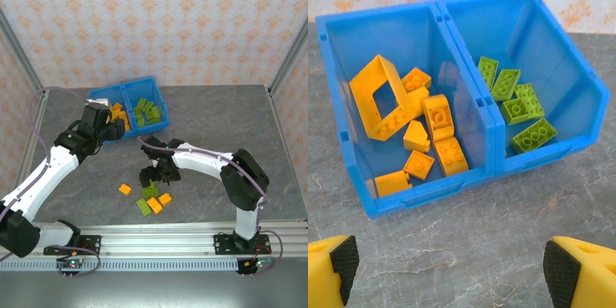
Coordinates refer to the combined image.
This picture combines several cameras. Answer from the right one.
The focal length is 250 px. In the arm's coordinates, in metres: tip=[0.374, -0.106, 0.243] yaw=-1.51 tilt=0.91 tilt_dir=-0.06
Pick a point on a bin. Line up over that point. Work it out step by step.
Bin: at (439, 183)
Where the gripper would land: (426, 266)
Gap right in the picture ≈ 0.010 m
Gap up in the picture ≈ 0.087 m
Picture right, in the arm's axes = (cos(yaw), sin(yaw)) = (cos(-1.51), sin(-1.51)) = (0.061, -0.998)
Picture up, in the arm's axes = (-sin(yaw), cos(yaw)) = (0.998, 0.061)
Move = gap right · picture right + gap up · picture up = 0.010 · (0.061, -0.998) + 0.087 · (0.998, 0.061) = (0.087, -0.005) m
Goal = tip + move = (0.374, -0.106) + (0.087, -0.005) = (0.461, -0.111) m
Distance to move = √(0.087² + (-0.005)²) = 0.087 m
Already lined up (within 0.02 m)? 0.087 ≥ 0.02, so no
